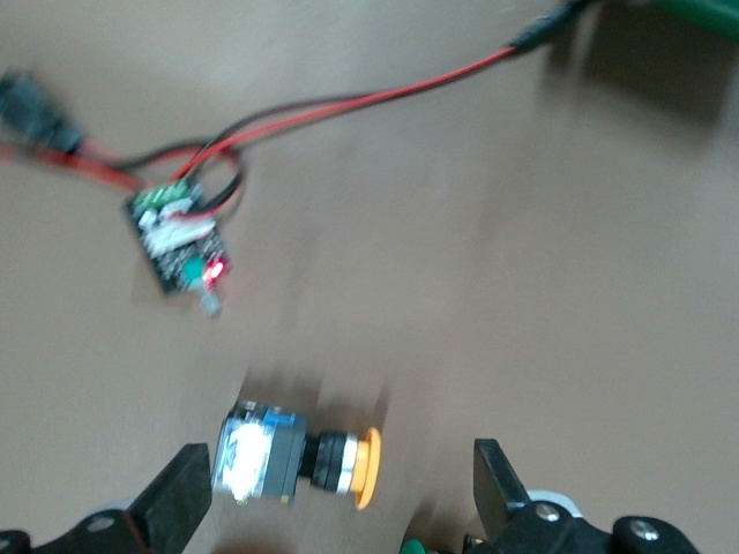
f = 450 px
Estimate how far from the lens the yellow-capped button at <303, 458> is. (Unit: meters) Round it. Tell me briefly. 0.22m from the camera.
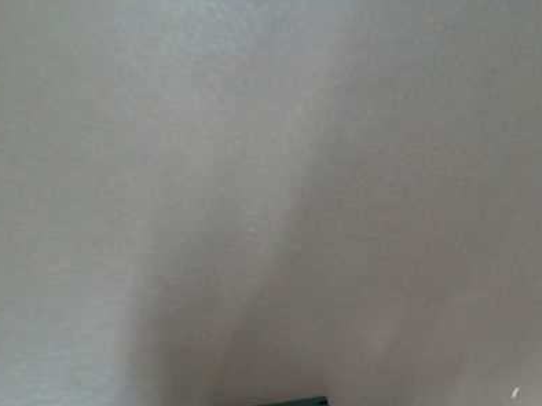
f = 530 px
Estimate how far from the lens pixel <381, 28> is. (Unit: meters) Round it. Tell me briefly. 0.16m from the camera.
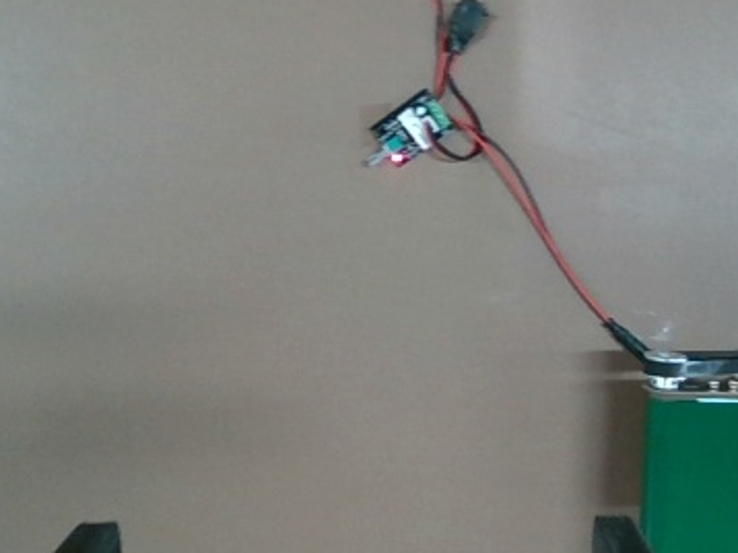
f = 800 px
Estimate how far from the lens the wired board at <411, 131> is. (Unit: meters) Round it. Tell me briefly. 0.56m from the camera.
